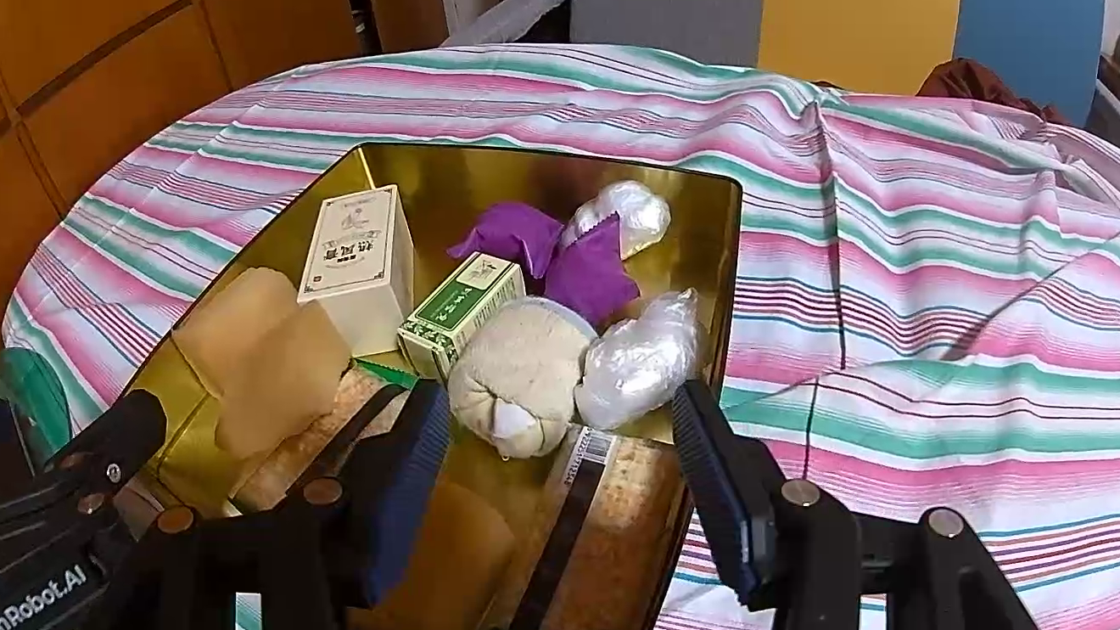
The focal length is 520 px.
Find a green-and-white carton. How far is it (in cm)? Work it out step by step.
Position in the image: (461, 307)
Edge pixels: (410, 365), (507, 260)
Size in the image = √((507 − 410)² + (365 − 260)²) = 143 px
Physical size ≈ 7.6 cm
Depth = focal length × physical size / size in the image = 520 × 7.6 / 143 = 27.6 cm
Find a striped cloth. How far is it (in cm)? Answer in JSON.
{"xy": [995, 320], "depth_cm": 23.1}
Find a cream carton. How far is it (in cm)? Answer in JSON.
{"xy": [355, 265], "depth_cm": 26.0}
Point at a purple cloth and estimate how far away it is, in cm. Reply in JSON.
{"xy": [571, 256], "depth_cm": 27.6}
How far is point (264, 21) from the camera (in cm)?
82.2
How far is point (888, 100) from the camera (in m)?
0.441
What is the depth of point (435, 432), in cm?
10.2
